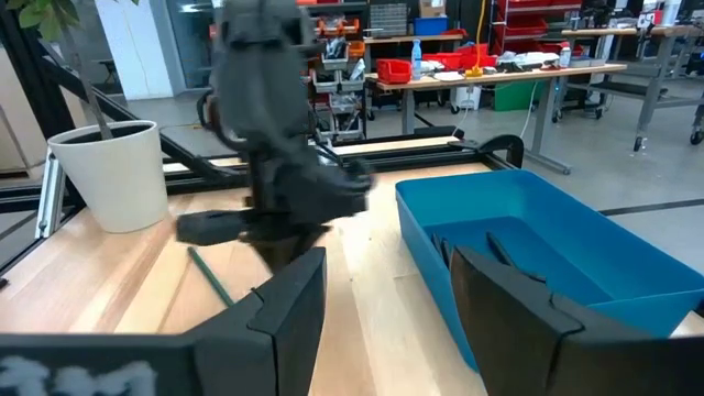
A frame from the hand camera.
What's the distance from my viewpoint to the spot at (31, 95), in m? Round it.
about 0.5 metres
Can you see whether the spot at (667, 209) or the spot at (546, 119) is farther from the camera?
the spot at (546, 119)
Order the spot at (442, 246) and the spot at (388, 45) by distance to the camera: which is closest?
the spot at (442, 246)
